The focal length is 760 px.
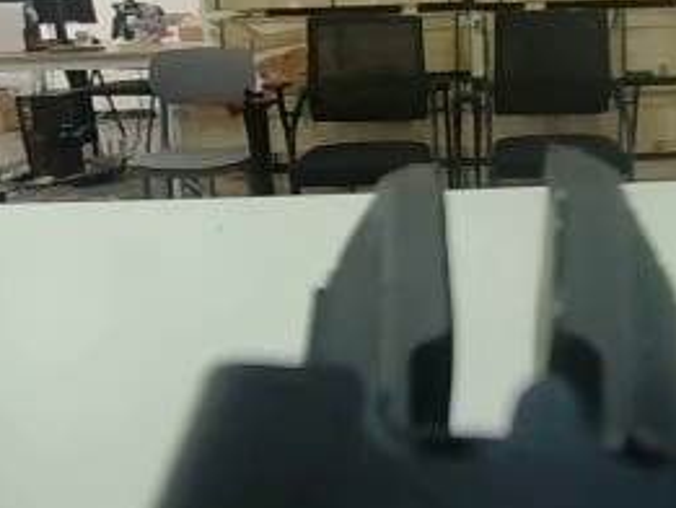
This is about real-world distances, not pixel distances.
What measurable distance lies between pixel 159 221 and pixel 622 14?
2.469 metres

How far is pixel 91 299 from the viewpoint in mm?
552

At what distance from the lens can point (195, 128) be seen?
2.979 m

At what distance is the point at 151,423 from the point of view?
37.5 centimetres

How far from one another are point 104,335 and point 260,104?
2.090m

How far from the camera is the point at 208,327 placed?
47.7 cm

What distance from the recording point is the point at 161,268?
60.5cm

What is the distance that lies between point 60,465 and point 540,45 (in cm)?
260.6

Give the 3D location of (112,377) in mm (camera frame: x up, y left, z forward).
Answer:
(-64, 114, 429)

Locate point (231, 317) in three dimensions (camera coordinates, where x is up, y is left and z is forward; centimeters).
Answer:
(-3.9, 6.3, 48.8)

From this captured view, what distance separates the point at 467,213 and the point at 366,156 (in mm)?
2011

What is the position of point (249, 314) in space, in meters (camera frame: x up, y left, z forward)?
(-0.037, 0.052, 0.489)

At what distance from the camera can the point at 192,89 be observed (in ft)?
8.891

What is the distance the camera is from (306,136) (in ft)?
9.522

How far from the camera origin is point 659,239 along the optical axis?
0.538m

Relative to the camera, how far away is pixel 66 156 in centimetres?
391.4
